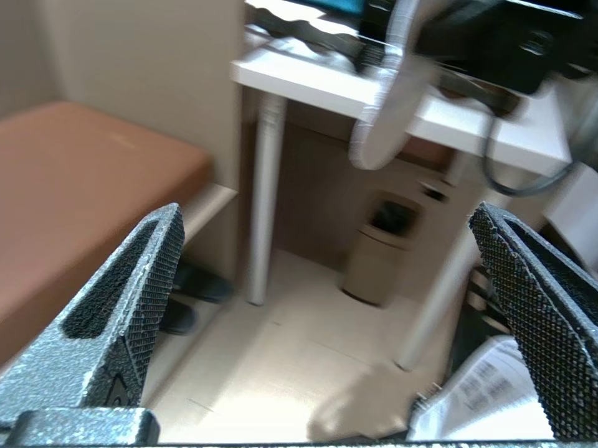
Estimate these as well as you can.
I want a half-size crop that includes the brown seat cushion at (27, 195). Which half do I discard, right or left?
right

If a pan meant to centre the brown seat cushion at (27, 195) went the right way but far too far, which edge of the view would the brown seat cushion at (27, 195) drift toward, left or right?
right

